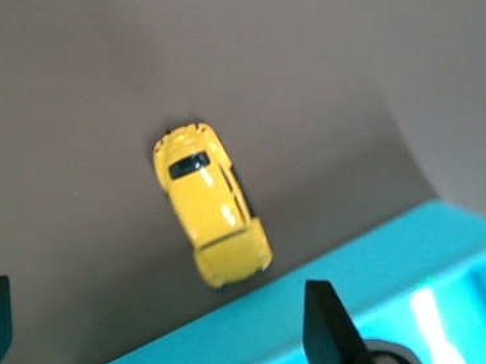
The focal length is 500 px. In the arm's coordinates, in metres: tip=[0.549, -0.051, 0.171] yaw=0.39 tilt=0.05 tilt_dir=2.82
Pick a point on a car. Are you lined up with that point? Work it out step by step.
Car: pixel (210, 207)
Spot straight below the gripper: (184, 186)
Error right in the picture ≈ 0.016 m
Error up in the picture ≈ -0.014 m
Picture right, in the arm's axes = (cos(yaw), sin(yaw)) = (cos(0.39), sin(0.39)) = (0.925, 0.380)
Picture up, in the arm's axes = (-sin(yaw), cos(yaw)) = (-0.380, 0.925)
Move = error right × picture right + error up × picture up = 0.016 × (0.925, 0.380) + (-0.014) × (-0.380, 0.925) = (0.020, -0.007) m
Goal = tip + move = (0.549, -0.051) + (0.020, -0.007) = (0.569, -0.058) m
Distance to move = √(0.020² + (-0.007)²) = 0.021 m
Lined up (within 0.02 m)? 0.021 ≥ 0.02, so no
